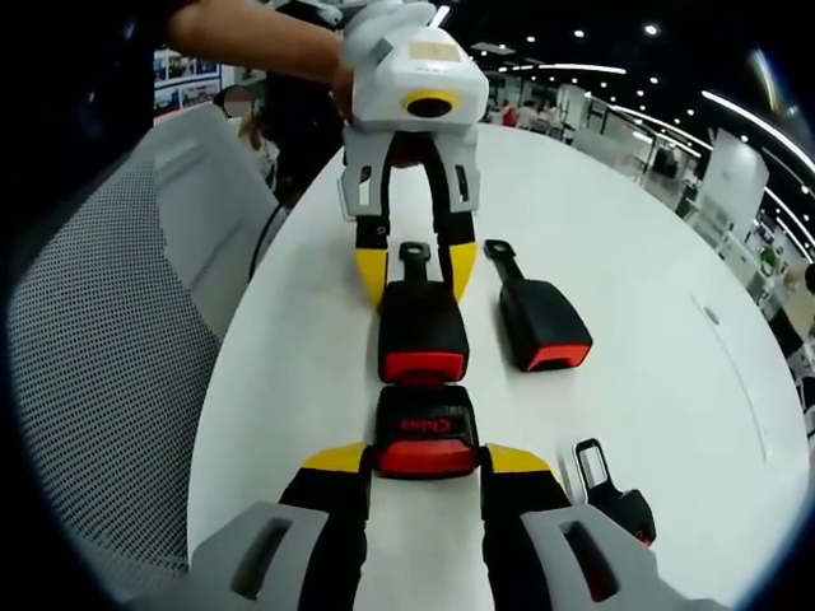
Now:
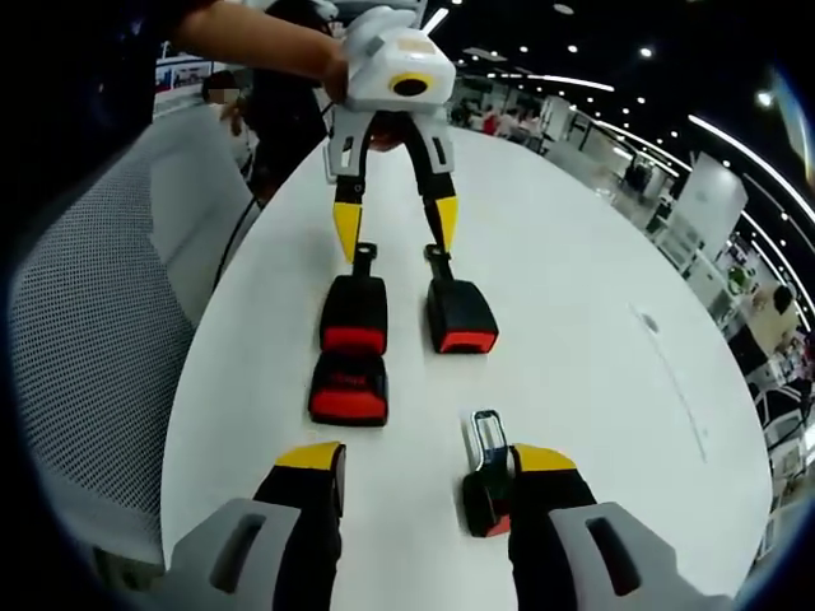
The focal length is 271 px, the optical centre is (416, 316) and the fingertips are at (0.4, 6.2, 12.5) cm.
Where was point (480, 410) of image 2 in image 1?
[581, 440]
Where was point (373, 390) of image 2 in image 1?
[462, 434]
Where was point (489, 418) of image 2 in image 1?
[590, 449]
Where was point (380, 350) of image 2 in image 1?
[457, 375]
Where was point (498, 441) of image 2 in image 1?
[601, 475]
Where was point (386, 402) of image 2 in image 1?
[477, 445]
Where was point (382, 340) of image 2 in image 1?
[460, 364]
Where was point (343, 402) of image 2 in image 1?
[425, 455]
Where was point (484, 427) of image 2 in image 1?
[585, 460]
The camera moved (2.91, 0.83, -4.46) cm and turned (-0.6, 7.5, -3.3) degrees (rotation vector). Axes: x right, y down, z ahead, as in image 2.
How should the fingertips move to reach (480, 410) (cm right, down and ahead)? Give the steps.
Same point in image 1: (581, 440)
Lens distortion: too large to triangulate
Depth ~ 19.5 cm
Right of the camera ~ 5.0 cm
Down from the camera ~ 7.2 cm
From the fingertips = (right, down, depth) - fingertips = (5.0, 7.2, 19.5) - (0.4, 6.2, 12.5) = (4.6, 1.0, 7.0) cm
Between the fingers? no
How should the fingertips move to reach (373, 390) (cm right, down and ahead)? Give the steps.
Same point in image 1: (462, 434)
Lens distortion: too large to triangulate
Depth ~ 16.0 cm
Right of the camera = (x - centre x) * depth / focal length = (373 - 416) * 16.0 / 271 = -2.5 cm
Down from the camera = (y - centre y) * depth / focal length = (390 - 316) * 16.0 / 271 = 4.4 cm
From the fingertips = (right, down, depth) - fingertips = (-2.5, 4.4, 16.0) - (0.4, 6.2, 12.5) = (-2.9, -1.8, 3.5) cm
Between the fingers? no
